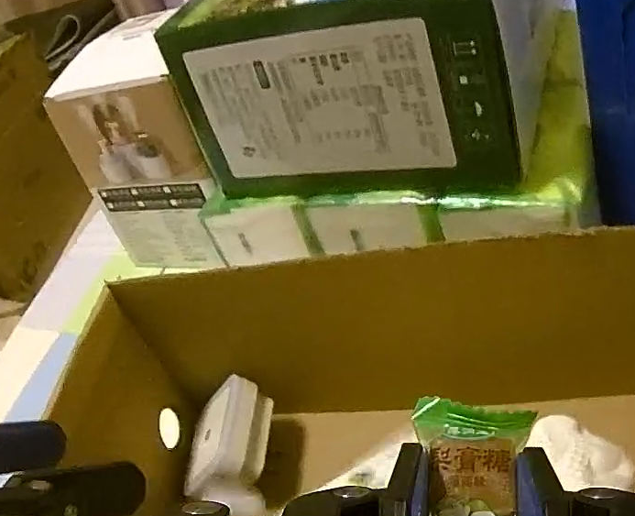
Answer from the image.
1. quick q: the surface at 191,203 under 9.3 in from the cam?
no
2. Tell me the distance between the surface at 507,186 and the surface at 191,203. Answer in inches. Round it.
10 in
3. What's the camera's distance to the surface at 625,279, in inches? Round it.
12 in
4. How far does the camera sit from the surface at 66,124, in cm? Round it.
51 cm
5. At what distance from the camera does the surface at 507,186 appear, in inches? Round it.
15 in
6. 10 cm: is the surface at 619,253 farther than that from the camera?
yes
